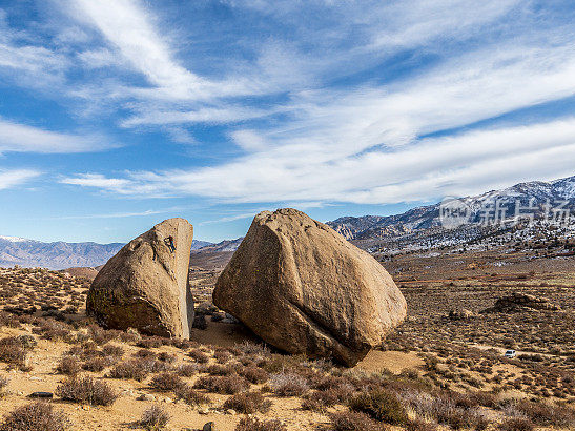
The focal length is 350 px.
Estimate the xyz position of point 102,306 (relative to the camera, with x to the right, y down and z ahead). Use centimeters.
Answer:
(-922, 457, 1672)

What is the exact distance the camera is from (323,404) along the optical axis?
10149 millimetres

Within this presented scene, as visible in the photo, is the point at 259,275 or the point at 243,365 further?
the point at 259,275

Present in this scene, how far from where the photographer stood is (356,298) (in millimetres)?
18326

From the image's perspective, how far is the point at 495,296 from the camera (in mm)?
57683

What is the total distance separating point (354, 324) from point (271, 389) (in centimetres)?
765

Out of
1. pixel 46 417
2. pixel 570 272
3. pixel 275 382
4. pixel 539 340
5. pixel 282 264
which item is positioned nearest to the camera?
pixel 46 417

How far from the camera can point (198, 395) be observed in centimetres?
905

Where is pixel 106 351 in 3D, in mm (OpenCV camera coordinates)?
(-6262, 4735, 11646)

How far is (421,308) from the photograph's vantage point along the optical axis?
53.5 m

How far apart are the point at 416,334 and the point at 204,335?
23836 millimetres

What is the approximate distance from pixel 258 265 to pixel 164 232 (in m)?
5.63

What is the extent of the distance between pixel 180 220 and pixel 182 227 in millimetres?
482

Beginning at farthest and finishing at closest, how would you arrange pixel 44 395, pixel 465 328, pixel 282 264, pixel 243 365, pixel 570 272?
1. pixel 570 272
2. pixel 465 328
3. pixel 282 264
4. pixel 243 365
5. pixel 44 395

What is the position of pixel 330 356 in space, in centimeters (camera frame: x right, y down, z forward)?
(203, 710, 1798)

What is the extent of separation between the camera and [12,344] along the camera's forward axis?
34.0 feet

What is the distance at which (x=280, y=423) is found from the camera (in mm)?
7615

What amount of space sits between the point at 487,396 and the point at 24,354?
16.3 m

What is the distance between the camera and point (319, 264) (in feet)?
61.9

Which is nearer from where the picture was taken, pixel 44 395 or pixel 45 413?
pixel 45 413

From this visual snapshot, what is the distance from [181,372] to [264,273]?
7.87 meters

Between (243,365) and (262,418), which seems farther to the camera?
(243,365)

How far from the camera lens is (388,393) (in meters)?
10.8
